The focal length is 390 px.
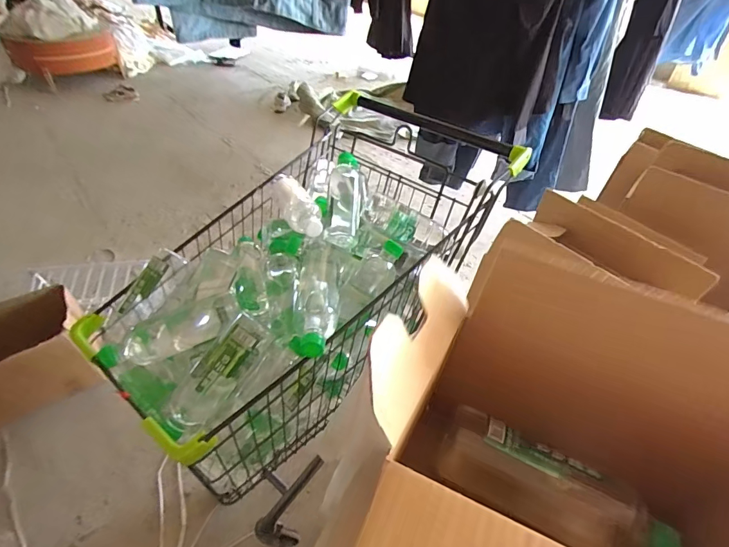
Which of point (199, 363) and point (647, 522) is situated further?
point (199, 363)

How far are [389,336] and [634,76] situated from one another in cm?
230.4

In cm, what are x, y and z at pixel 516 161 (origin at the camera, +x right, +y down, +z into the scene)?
(29.3, -21.6, 74.5)

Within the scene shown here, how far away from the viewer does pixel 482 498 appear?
0.366m

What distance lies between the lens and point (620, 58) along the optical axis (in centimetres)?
178.1

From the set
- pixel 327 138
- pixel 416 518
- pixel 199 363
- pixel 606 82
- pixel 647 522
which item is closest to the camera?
pixel 416 518

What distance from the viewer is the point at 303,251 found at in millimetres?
704

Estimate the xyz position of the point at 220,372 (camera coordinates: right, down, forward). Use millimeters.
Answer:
(-202, 139, 543)

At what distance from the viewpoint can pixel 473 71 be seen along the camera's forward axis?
4.749ft

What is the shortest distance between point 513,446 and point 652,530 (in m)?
0.121

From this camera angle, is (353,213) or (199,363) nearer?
(199,363)

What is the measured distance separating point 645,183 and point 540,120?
960 millimetres

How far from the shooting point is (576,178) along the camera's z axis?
5.913 feet

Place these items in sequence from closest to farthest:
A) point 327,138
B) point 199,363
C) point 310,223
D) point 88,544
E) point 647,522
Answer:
1. point 647,522
2. point 199,363
3. point 310,223
4. point 327,138
5. point 88,544

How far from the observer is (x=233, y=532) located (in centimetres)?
108.4

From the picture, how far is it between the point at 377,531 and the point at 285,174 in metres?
0.742

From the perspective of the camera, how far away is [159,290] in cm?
68.8

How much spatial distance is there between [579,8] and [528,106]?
30.9 centimetres

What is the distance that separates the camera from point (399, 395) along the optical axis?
22.3cm

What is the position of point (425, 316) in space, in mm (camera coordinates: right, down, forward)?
(39, 28, 246)

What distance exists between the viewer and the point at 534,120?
1482mm

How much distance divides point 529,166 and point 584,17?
0.541 meters

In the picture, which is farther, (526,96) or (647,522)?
(526,96)
